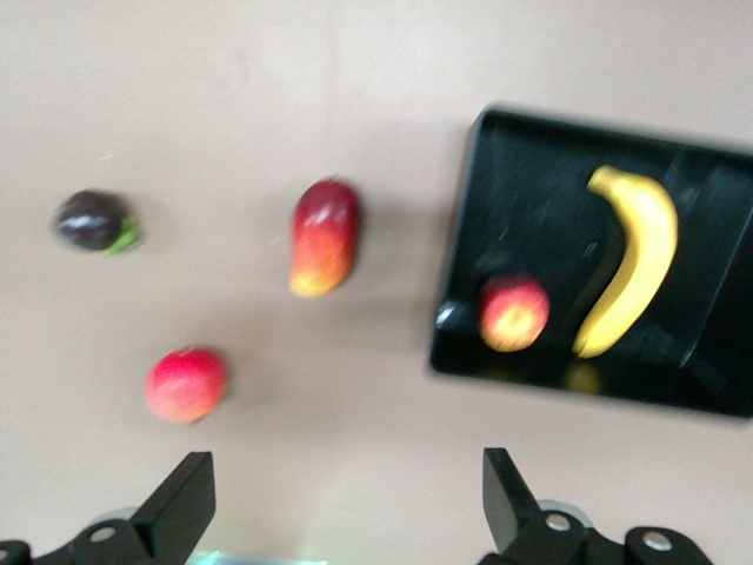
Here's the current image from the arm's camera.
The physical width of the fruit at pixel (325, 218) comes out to 6.2 centimetres.
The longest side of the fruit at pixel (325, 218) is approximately 11.5 centimetres.
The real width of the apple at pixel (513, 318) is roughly 6.8 centimetres.
